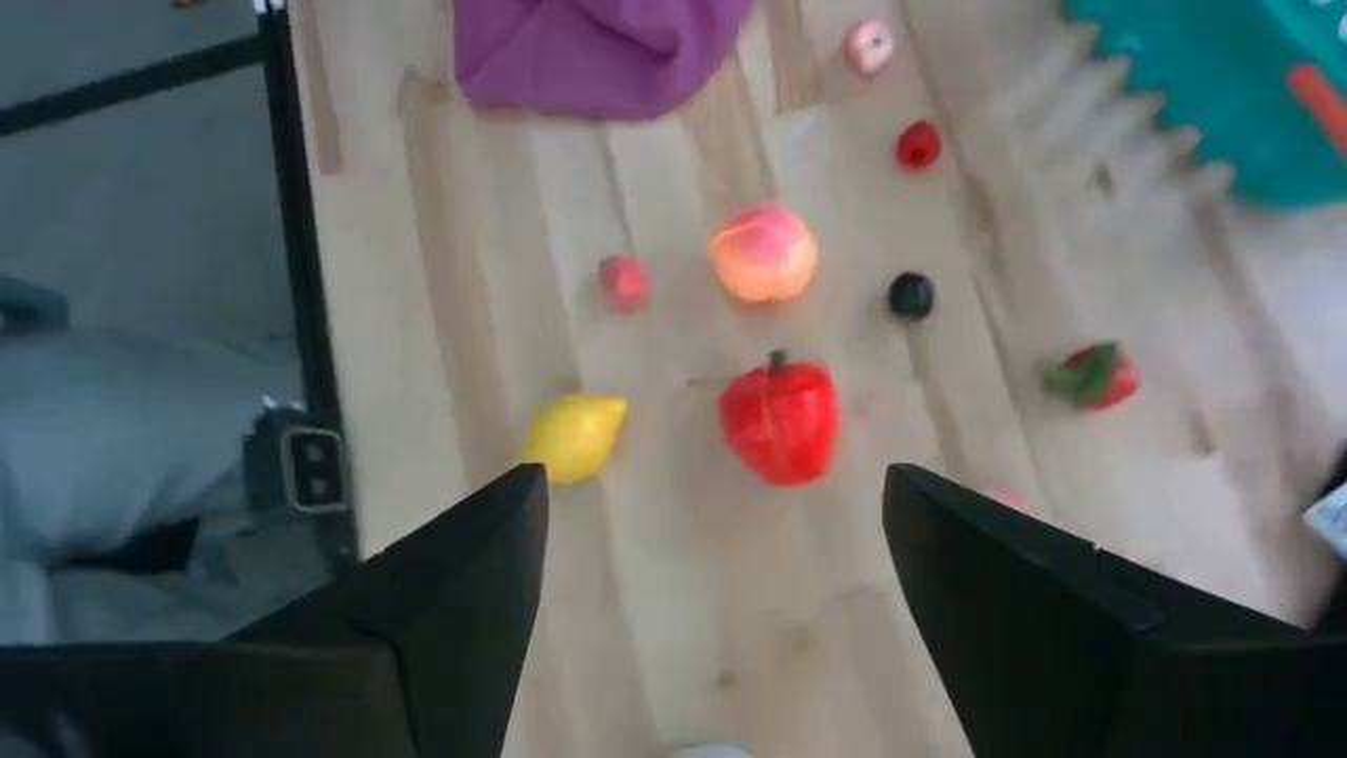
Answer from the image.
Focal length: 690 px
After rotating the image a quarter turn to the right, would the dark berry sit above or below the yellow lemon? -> below
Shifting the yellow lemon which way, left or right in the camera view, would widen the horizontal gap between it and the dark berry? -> left
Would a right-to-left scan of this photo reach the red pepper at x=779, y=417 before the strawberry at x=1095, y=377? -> no
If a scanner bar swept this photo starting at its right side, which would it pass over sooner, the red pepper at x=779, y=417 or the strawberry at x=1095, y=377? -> the strawberry
